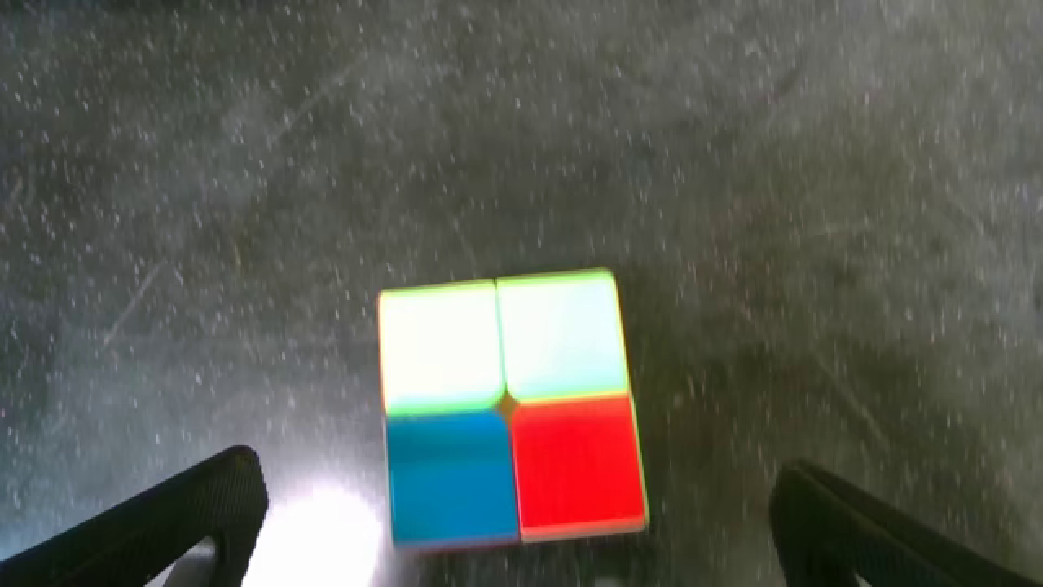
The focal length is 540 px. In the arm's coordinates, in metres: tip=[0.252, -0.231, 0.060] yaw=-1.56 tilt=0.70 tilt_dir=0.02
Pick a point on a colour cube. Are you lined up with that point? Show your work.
Colour cube: pixel (506, 380)
Going straight down, the gripper lands at: (520, 459)
Error right in the picture: about -0.003 m
Error up in the picture: about 0.015 m
Picture right, in the arm's axes = (cos(yaw), sin(yaw)) = (cos(-1.56), sin(-1.56)) = (0.011, -1.000)
Picture up, in the arm's axes = (-sin(yaw), cos(yaw)) = (1.000, 0.011)
Move = error right * picture right + error up * picture up = -0.003 * (0.011, -1.000) + 0.015 * (1.000, 0.011) = (0.015, 0.003) m
Goal = tip + move = (0.252, -0.231) + (0.015, 0.003) = (0.267, -0.228) m
Length of the move = sqrt(0.015^2 + 0.003^2) = 0.015 m
Lined up (within 0.02 m)? 0.015 < 0.02, so yes
